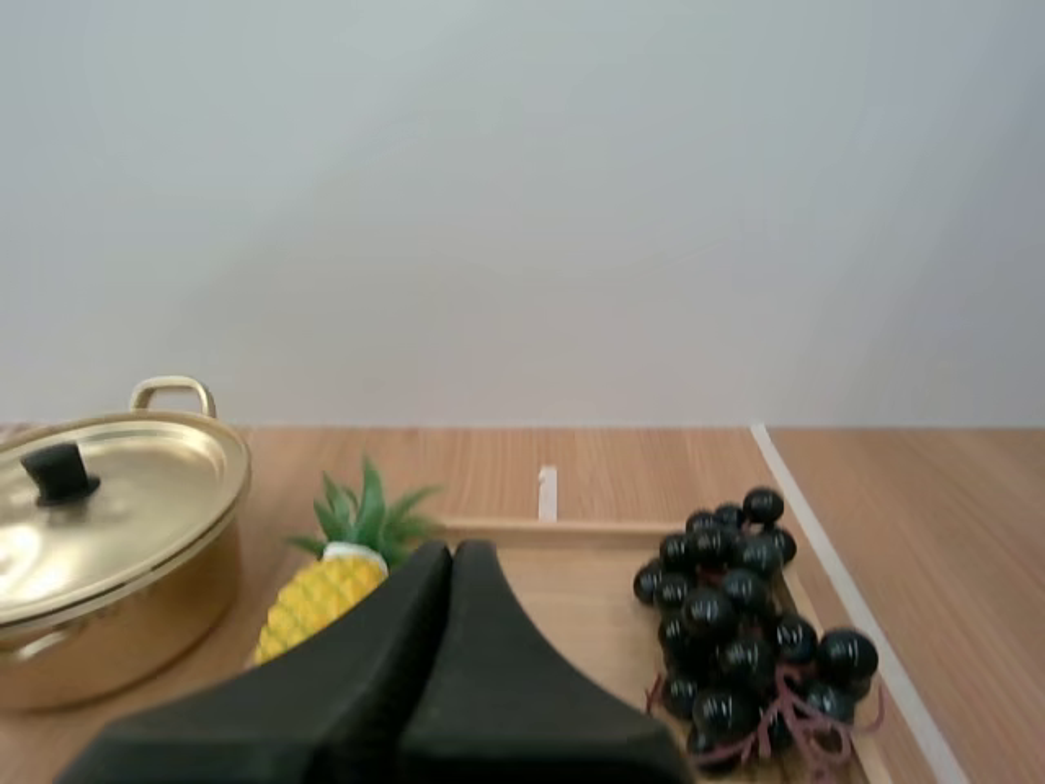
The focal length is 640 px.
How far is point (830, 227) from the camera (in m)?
0.423
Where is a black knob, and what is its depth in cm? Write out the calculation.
Pixel: (56, 469)
Endpoints: (50, 446), (73, 502)
Size in the image = sqrt((73 - 50)^2 + (502 - 446)^2) = 61 px
Actual size ≈ 2.9 cm
Distance from the camera = focal length * actual size / size in the image = 640 * 2.9 / 61 = 30.4 cm
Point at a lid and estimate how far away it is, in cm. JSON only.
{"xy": [106, 497], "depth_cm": 30.5}
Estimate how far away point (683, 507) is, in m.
0.410
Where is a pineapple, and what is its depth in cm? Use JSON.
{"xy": [368, 534], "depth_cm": 30.5}
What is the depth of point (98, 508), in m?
0.297
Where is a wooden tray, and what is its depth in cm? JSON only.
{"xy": [572, 570], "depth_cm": 34.6}
